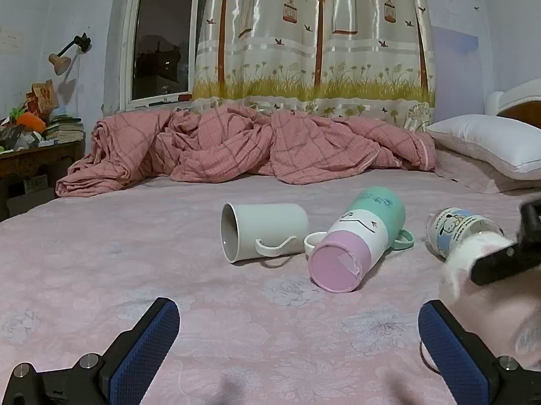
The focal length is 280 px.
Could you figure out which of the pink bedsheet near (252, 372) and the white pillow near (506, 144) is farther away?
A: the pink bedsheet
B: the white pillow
B
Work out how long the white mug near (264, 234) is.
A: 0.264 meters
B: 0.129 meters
B
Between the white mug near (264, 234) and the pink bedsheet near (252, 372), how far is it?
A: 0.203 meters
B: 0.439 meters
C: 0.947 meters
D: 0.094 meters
A
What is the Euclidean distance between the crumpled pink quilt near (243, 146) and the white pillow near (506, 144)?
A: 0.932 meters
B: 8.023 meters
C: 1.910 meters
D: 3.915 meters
A
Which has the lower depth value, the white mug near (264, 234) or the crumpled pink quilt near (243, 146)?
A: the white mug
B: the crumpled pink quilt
A
